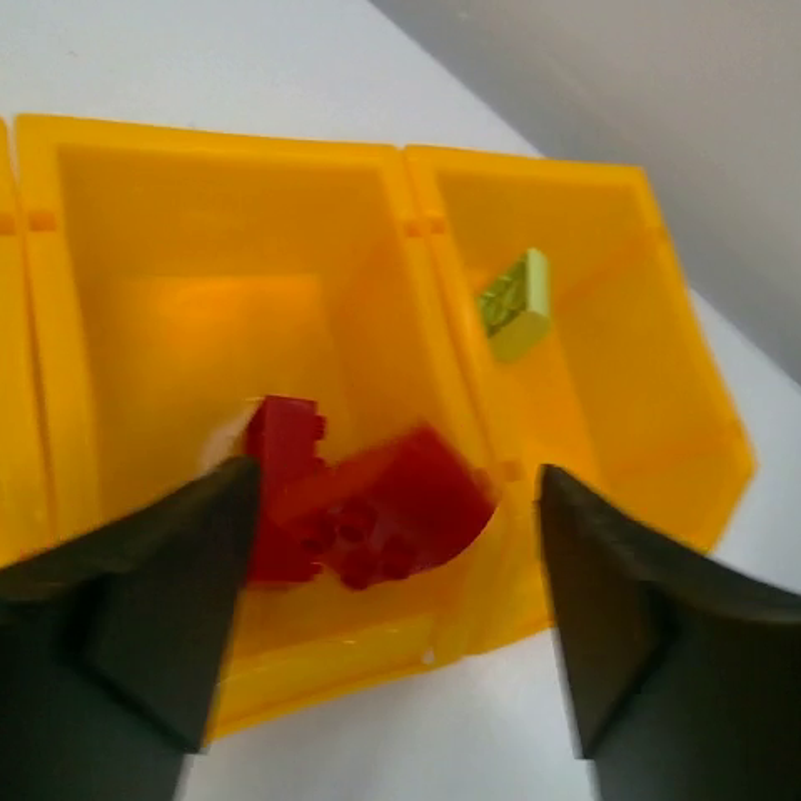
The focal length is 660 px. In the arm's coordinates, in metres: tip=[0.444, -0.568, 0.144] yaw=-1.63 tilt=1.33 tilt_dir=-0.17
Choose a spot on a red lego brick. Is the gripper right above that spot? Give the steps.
Red lego brick: pixel (384, 516)
Going straight down, the gripper lands at: (302, 548)
Offset right in the picture ≈ 0.018 m
Offset up in the picture ≈ 0.006 m
Picture right, in the arm's axes = (cos(yaw), sin(yaw)) = (cos(-1.63), sin(-1.63)) = (-0.059, -0.998)
Picture up, in the arm's axes = (-sin(yaw), cos(yaw)) = (0.998, -0.059)
Move = offset right × picture right + offset up × picture up = 0.018 × (-0.059, -0.998) + 0.006 × (0.998, -0.059) = (0.005, -0.018) m
Goal = tip + move = (0.444, -0.568) + (0.005, -0.018) = (0.449, -0.586) m
Length of the move = √(0.005² + (-0.018)²) = 0.019 m
Lined up (within 0.02 m)? 0.019 < 0.02, so yes
